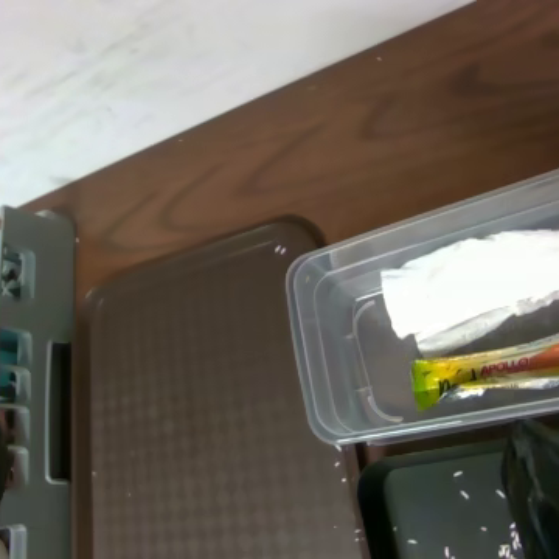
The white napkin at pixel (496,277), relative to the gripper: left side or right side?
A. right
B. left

A. right

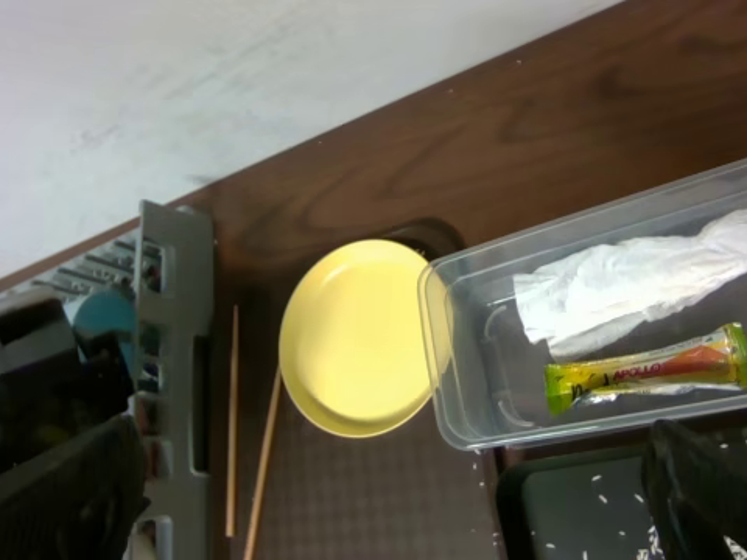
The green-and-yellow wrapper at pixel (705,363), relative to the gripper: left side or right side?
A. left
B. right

B. right

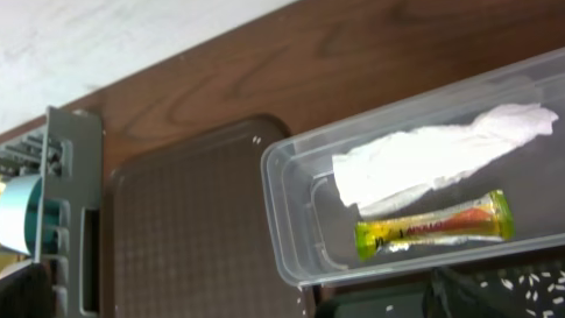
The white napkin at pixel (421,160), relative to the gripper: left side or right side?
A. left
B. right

B. right

